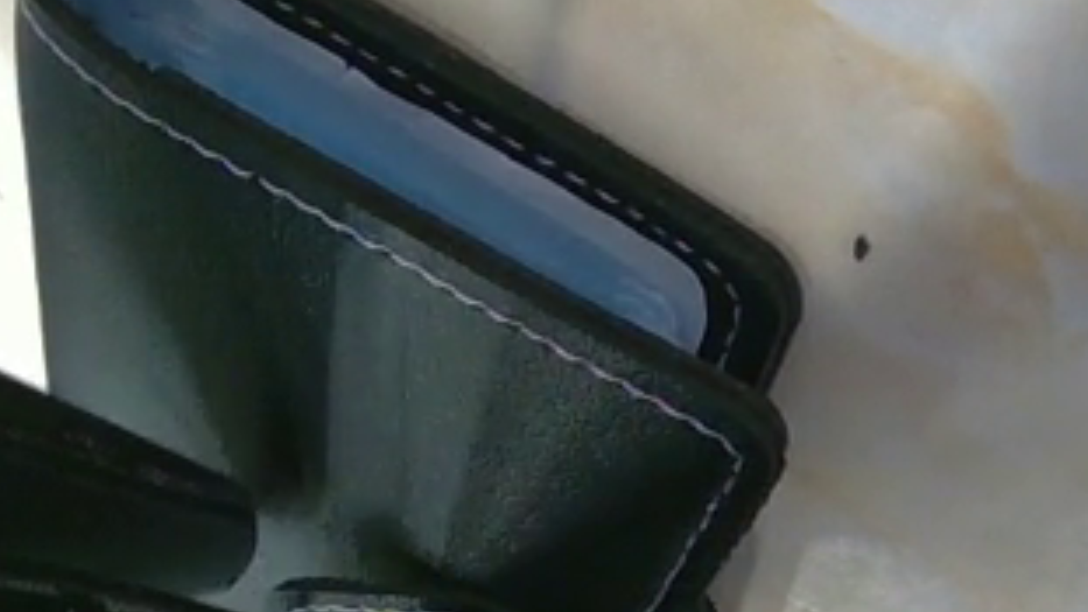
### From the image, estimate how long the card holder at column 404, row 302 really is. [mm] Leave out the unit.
74

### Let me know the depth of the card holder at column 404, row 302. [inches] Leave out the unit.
4.9

